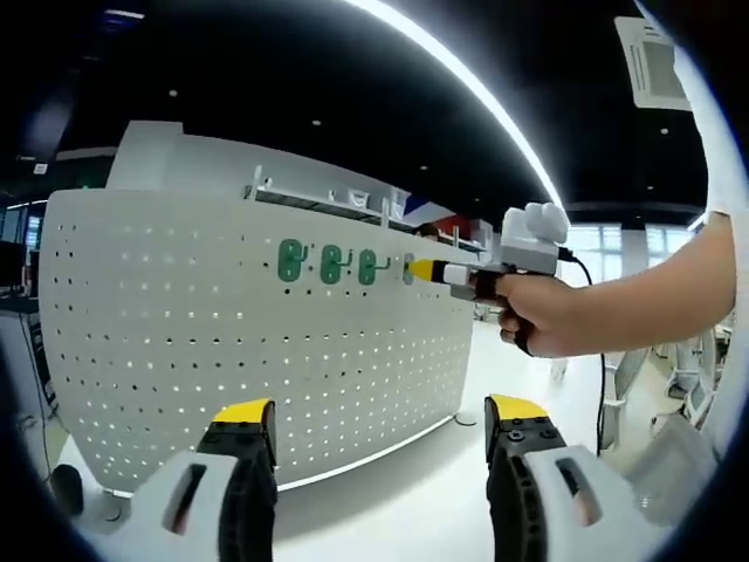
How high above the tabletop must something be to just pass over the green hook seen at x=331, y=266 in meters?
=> 0.333 metres
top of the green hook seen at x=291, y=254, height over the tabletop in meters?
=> 0.334 metres
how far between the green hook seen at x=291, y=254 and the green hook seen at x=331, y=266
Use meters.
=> 0.051 metres
